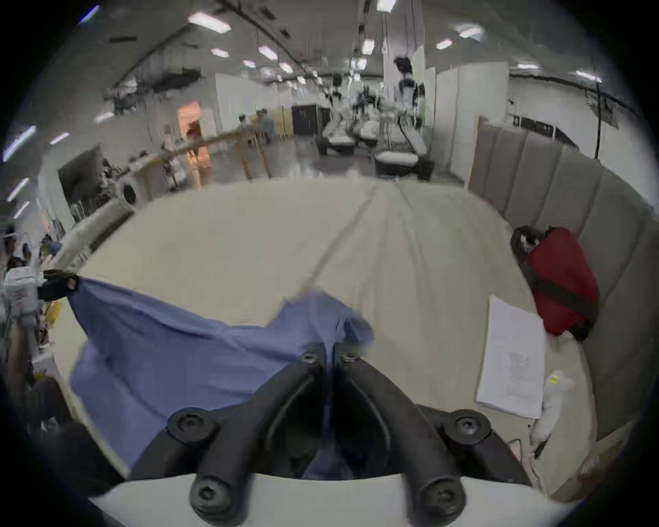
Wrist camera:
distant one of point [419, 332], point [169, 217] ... Point [169, 217].
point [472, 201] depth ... 62.4 centimetres.
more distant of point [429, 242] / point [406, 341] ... Point [429, 242].
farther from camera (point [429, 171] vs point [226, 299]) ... Point [429, 171].
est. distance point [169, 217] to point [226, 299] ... 70.3 centimetres.
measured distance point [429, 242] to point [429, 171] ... 198.8 centimetres.
